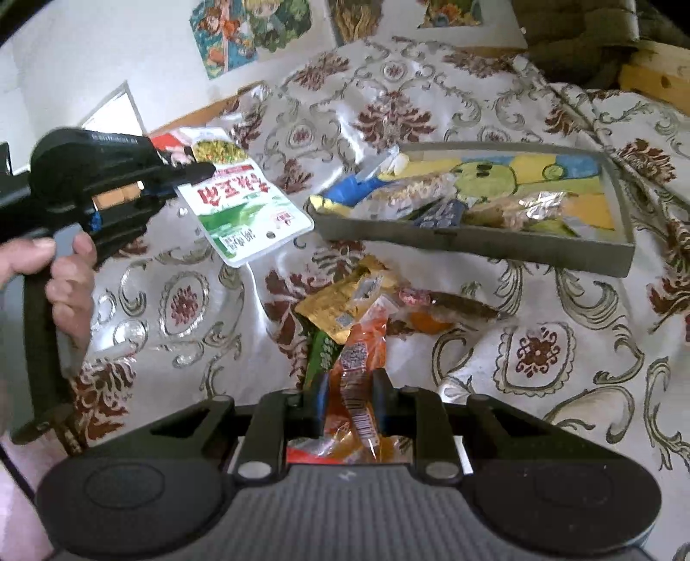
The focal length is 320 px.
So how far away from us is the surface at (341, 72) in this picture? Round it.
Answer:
0.62 m.
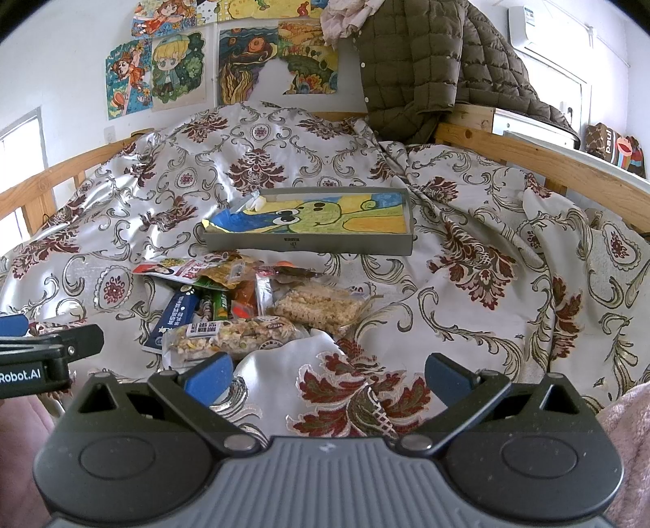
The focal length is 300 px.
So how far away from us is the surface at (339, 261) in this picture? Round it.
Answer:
0.42 m.
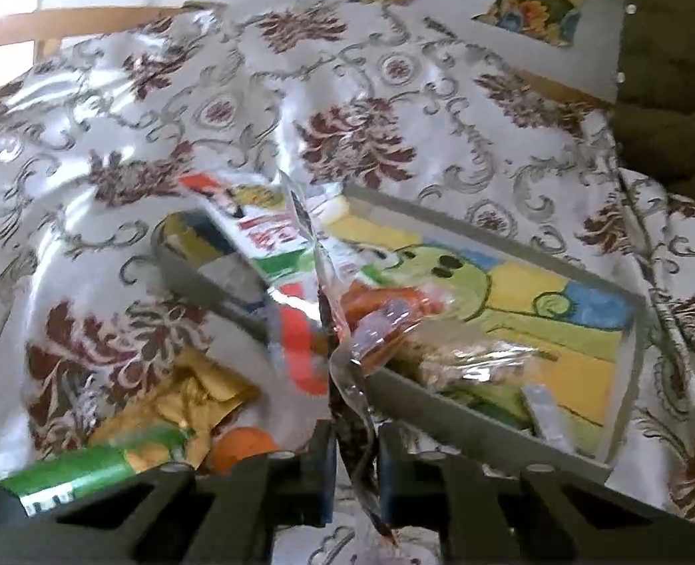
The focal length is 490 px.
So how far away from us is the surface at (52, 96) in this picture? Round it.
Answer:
0.53 m.
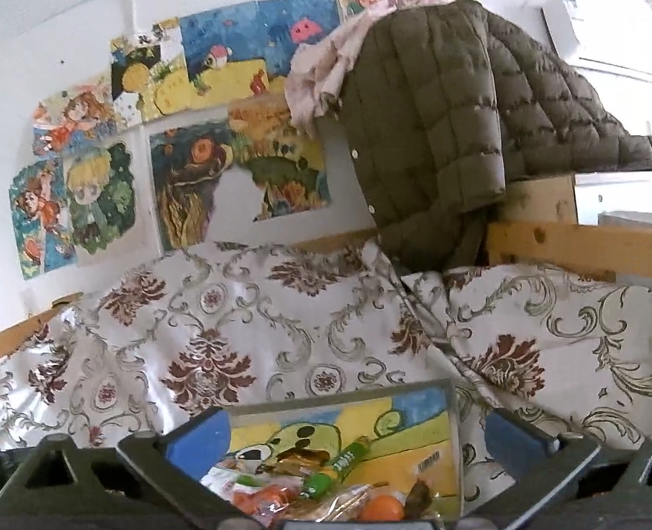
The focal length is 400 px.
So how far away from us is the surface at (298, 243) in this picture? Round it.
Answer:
1.18 m.
